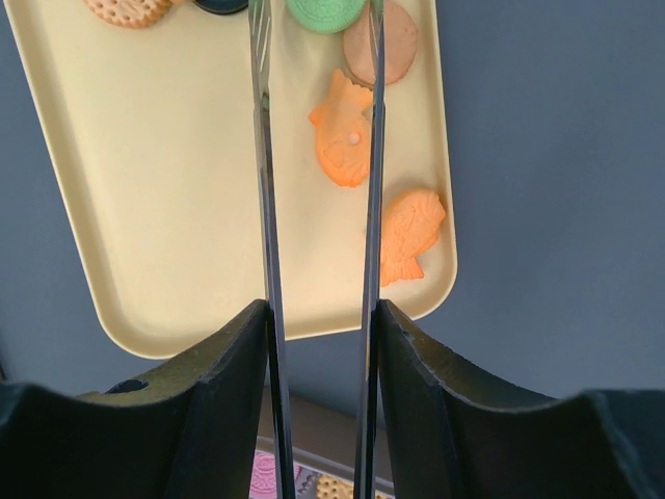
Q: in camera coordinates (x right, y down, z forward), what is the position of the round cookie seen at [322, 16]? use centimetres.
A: -0.5, -12.3, 20.9
